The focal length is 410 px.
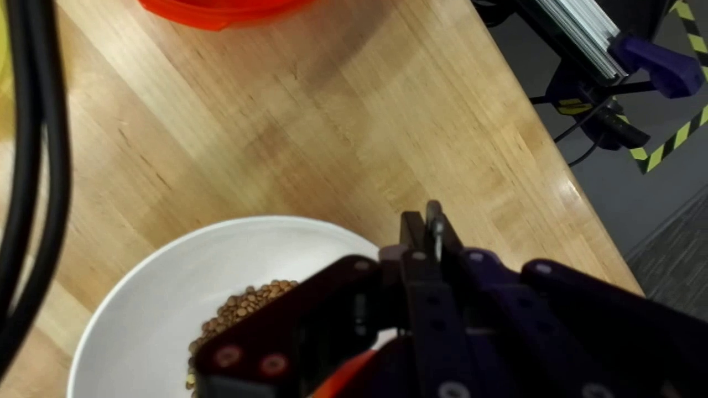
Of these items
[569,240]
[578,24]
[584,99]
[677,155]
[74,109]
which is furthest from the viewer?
[677,155]

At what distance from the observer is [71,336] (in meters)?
0.242

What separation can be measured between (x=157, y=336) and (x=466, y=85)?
245 mm

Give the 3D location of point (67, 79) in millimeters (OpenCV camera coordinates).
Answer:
(-158, -66, 223)

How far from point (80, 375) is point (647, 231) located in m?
1.837

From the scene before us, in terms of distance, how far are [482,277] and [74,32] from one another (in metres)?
0.244

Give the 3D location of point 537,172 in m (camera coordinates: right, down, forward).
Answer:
(0.133, -0.019, 0.295)

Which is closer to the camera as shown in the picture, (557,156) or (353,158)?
(353,158)

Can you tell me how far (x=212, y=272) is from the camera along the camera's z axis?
0.758 ft

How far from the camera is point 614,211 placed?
149.2 centimetres

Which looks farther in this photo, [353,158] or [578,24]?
[578,24]

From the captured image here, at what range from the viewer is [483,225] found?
0.292 m

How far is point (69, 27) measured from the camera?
0.220 meters

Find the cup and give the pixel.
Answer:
(342,373)

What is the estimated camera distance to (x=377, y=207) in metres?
0.272

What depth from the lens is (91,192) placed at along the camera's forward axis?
0.234 metres

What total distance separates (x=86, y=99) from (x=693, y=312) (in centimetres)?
215.1

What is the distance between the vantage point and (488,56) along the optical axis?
27.5cm
